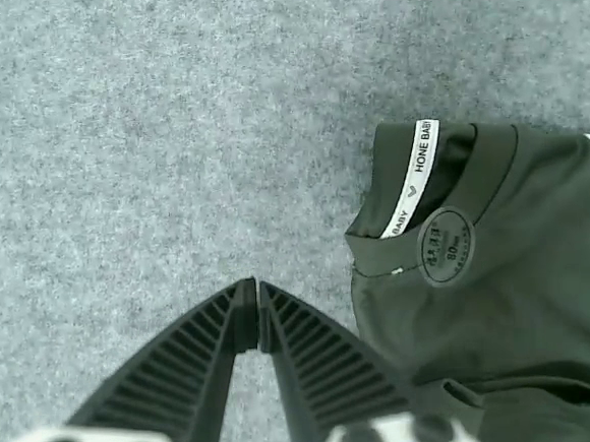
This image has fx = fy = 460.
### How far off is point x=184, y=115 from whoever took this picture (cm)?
24.3

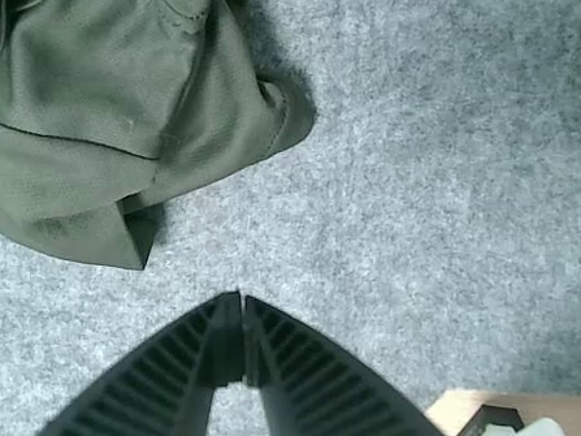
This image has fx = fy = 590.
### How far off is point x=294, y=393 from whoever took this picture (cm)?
9.9

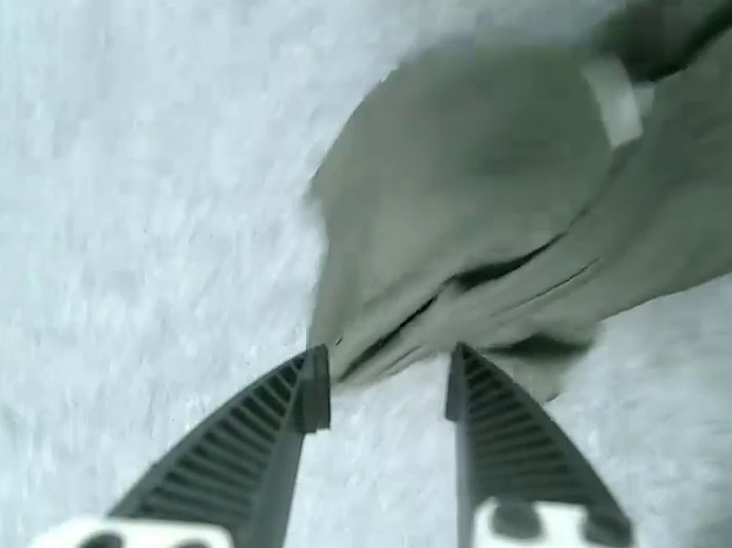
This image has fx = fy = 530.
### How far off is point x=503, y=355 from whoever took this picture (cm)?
23.8

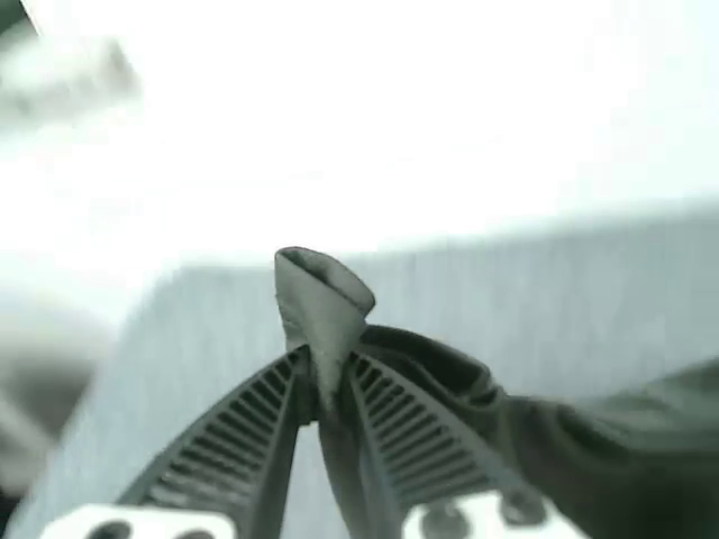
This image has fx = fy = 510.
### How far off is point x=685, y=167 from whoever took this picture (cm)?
46.9

